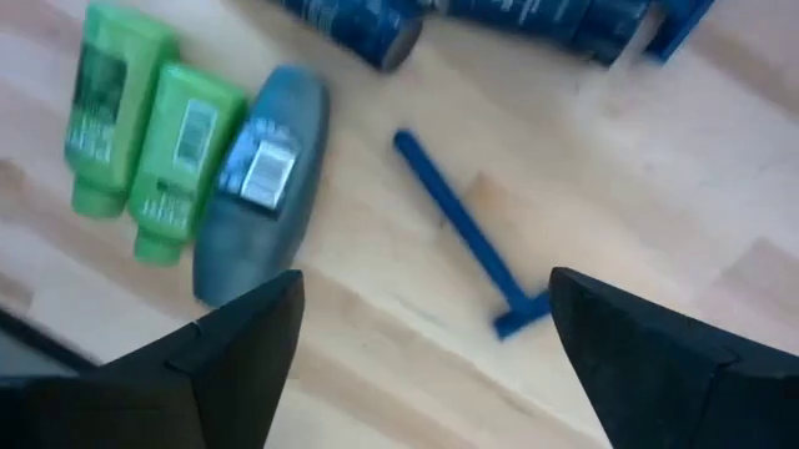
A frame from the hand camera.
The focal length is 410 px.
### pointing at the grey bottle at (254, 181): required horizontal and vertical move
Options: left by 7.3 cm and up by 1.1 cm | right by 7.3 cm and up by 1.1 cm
left by 7.3 cm and up by 1.1 cm

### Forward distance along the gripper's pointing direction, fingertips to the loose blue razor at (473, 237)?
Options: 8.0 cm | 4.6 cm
8.0 cm

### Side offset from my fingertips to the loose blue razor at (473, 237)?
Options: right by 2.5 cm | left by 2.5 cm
right by 2.5 cm

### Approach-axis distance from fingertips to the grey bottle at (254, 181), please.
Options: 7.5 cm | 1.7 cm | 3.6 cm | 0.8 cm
7.5 cm

